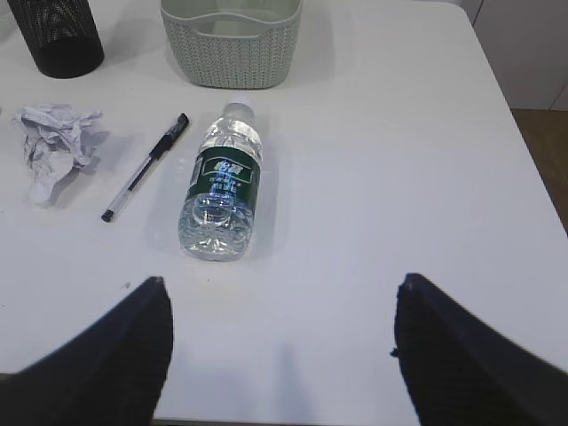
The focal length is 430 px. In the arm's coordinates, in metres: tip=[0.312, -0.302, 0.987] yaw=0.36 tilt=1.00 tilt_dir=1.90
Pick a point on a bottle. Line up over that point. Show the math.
Bottle: pixel (216, 222)
Going straight down, the gripper lands at: (265, 405)
Gap right in the image: about -0.039 m
Gap up in the image: about 0.123 m
Image right, in the arm's axes = (cos(yaw), sin(yaw)) = (cos(0.36), sin(0.36)) = (0.936, 0.352)
Image up, in the arm's axes = (-sin(yaw), cos(yaw)) = (-0.352, 0.936)
Move = gap right * image right + gap up * image up = -0.039 * (0.936, 0.352) + 0.123 * (-0.352, 0.936) = (-0.080, 0.101) m
New position = tip + move = (0.312, -0.302) + (-0.080, 0.101) = (0.232, -0.201) m
Length of the move = sqrt((-0.080)^2 + 0.101^2) = 0.129 m
Lined up before moving (within 0.02 m)? 0.129 >= 0.02, so no
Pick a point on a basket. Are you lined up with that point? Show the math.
Basket: pixel (229, 43)
Going straight down, the gripper lands at: (265, 405)
Gap right in the image: about -0.039 m
Gap up in the image: about 0.341 m
Image right, in the arm's axes = (cos(yaw), sin(yaw)) = (cos(0.36), sin(0.36)) = (0.936, 0.352)
Image up, in the arm's axes = (-sin(yaw), cos(yaw)) = (-0.352, 0.936)
Move = gap right * image right + gap up * image up = -0.039 * (0.936, 0.352) + 0.341 * (-0.352, 0.936) = (-0.157, 0.305) m
New position = tip + move = (0.312, -0.302) + (-0.157, 0.305) = (0.155, 0.003) m
Length of the move = sqrt((-0.157)^2 + 0.305^2) = 0.343 m
Lined up (within 0.02 m)? 0.343 >= 0.02, so no
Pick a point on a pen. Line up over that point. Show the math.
Pen: pixel (169, 139)
Going straight down, the gripper lands at: (265, 405)
Gap right in the image: about -0.101 m
Gap up in the image: about 0.255 m
Image right, in the arm's axes = (cos(yaw), sin(yaw)) = (cos(0.36), sin(0.36)) = (0.936, 0.352)
Image up, in the arm's axes = (-sin(yaw), cos(yaw)) = (-0.352, 0.936)
Move = gap right * image right + gap up * image up = -0.101 * (0.936, 0.352) + 0.255 * (-0.352, 0.936) = (-0.184, 0.203) m
New position = tip + move = (0.312, -0.302) + (-0.184, 0.203) = (0.128, -0.099) m
Length of the move = sqrt((-0.184)^2 + 0.203^2) = 0.274 m
Lined up before moving (within 0.02 m)? 0.274 >= 0.02, so no
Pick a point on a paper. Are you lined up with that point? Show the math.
Paper: pixel (51, 128)
Going straight down, the gripper lands at: (265, 405)
Gap right in the image: about -0.195 m
Gap up in the image: about 0.231 m
Image right, in the arm's axes = (cos(yaw), sin(yaw)) = (cos(0.36), sin(0.36)) = (0.936, 0.352)
Image up, in the arm's axes = (-sin(yaw), cos(yaw)) = (-0.352, 0.936)
Move = gap right * image right + gap up * image up = -0.195 * (0.936, 0.352) + 0.231 * (-0.352, 0.936) = (-0.264, 0.148) m
New position = tip + move = (0.312, -0.302) + (-0.264, 0.148) = (0.048, -0.154) m
Length of the move = sqrt((-0.264)^2 + 0.148^2) = 0.303 m
Lined up (within 0.02 m)? 0.303 >= 0.02, so no
